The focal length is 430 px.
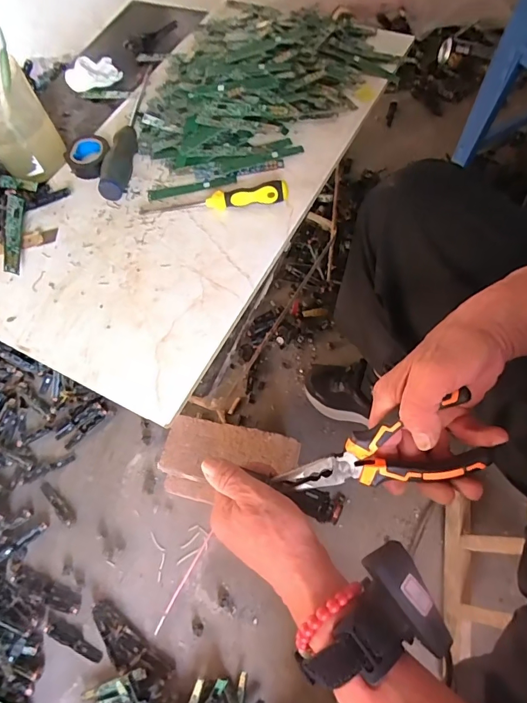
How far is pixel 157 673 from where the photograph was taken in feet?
2.041

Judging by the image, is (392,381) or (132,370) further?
(132,370)

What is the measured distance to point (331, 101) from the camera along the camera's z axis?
520 millimetres

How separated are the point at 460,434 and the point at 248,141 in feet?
1.300

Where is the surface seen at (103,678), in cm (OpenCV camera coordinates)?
(-24.3, 49.7, 63.1)

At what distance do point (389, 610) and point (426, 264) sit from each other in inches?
10.73

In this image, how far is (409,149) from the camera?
101.0 centimetres

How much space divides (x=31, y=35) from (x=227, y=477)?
1308mm

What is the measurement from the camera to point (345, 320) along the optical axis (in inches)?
24.02

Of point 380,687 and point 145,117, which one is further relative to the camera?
point 145,117

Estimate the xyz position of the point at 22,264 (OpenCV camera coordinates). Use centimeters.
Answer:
(-25.0, -9.0, 45.2)

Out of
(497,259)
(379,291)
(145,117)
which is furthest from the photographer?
(145,117)

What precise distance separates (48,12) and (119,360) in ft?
3.749

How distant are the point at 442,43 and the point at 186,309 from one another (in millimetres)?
961

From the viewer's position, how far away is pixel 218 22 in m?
0.613

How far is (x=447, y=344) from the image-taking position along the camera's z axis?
0.287m

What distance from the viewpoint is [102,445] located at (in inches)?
31.71

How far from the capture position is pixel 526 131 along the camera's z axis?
0.927 m

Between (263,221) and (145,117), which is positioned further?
(145,117)

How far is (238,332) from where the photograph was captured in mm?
418

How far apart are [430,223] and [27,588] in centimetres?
80.3

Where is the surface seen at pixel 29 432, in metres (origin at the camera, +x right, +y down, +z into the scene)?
(-0.447, 0.157, 0.819)

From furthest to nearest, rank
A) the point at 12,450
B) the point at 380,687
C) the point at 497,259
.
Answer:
1. the point at 12,450
2. the point at 497,259
3. the point at 380,687
